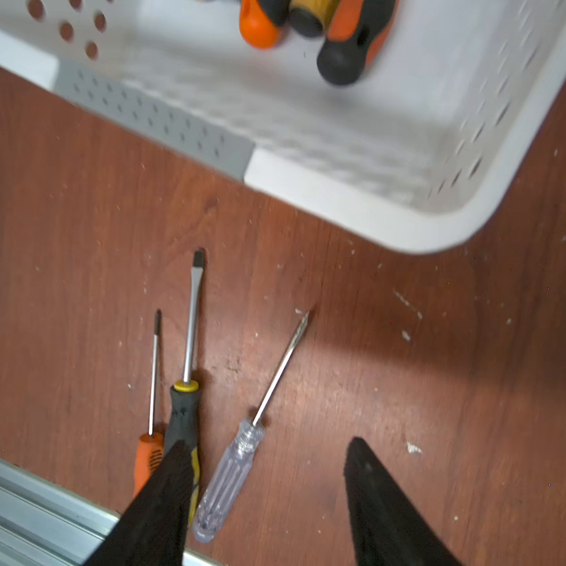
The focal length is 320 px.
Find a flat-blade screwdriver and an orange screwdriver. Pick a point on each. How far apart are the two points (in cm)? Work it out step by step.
Flat-blade screwdriver: at (235, 464), depth ~ 18.1 cm
Orange screwdriver: at (150, 449), depth ~ 19.2 cm
Offset in the image plane ~ 5.3 cm
Depth offset = 19.2 - 18.1 = 1.1 cm
Distance = sqrt(offset in the image plane**2 + depth offset**2) = sqrt(5.3**2 + 1.1**2) = 5.4 cm
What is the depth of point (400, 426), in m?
0.166
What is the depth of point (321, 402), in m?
0.176
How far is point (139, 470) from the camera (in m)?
0.191
